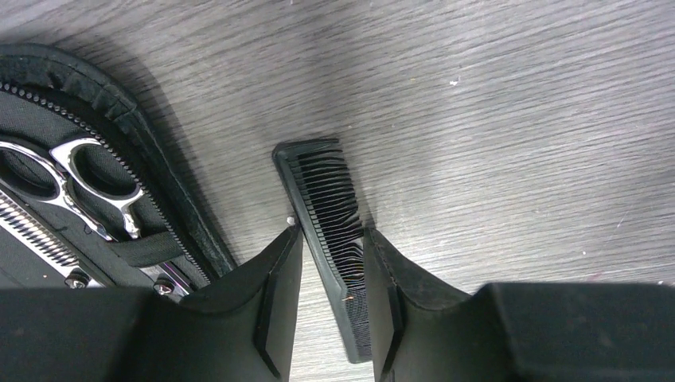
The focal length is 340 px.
Comparing how far pixel (283, 191) and pixel (88, 37) are from the camera, the farther is pixel (283, 191).
Of pixel (9, 207) and pixel (616, 103), the one farther from the camera is pixel (9, 207).
The image puts pixel (344, 222) at a depth of 0.141 m.
Relative to the camera, pixel (320, 179) sits at a depth of 0.128 m.
Along the camera's viewing axis, pixel (588, 153) is 0.122 m out.
Measured in 3D, the distance from pixel (88, 37) to pixel (320, 179) is 0.082 m.
The distance separating pixel (283, 191) and pixel (344, 222) is roughly 0.028 m.
